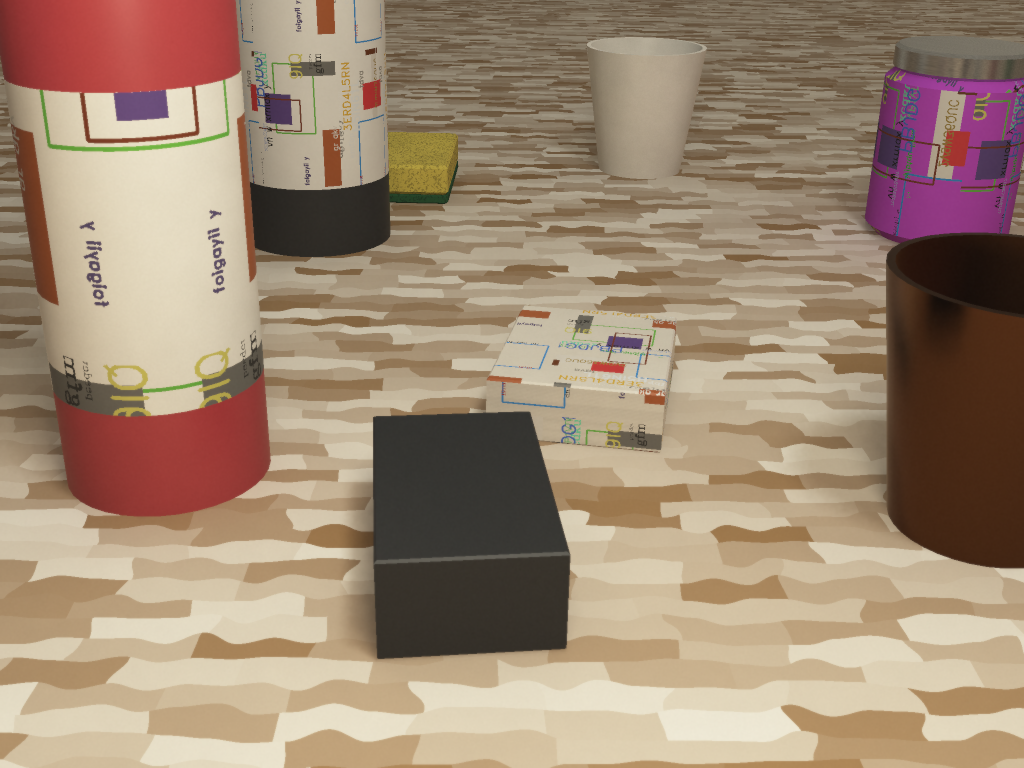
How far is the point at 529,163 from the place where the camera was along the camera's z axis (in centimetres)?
90.7

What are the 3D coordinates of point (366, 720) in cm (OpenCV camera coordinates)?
(-4.0, 9.3, 33.0)

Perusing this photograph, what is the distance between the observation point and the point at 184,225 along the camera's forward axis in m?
0.390

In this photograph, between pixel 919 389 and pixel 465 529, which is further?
pixel 919 389

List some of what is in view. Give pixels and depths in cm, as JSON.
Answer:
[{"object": "box", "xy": [465, 537], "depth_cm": 35.2}, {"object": "sponge", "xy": [422, 166], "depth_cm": 79.2}]

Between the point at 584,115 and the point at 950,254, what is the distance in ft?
2.209

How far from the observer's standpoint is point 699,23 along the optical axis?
164.0 cm

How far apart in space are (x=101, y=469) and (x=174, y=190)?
0.349 ft

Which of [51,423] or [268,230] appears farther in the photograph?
[268,230]

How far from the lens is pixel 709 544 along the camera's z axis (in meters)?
0.416

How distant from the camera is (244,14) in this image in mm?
649

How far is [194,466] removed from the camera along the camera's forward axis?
424 millimetres

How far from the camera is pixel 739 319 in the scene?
61.4 cm

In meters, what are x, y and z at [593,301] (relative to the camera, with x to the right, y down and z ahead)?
(0.043, -0.044, 0.635)

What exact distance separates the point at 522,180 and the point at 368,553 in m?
0.501

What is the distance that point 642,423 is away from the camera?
0.473 metres

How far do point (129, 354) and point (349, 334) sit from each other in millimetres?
193

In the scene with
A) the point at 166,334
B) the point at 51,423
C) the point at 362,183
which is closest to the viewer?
the point at 166,334
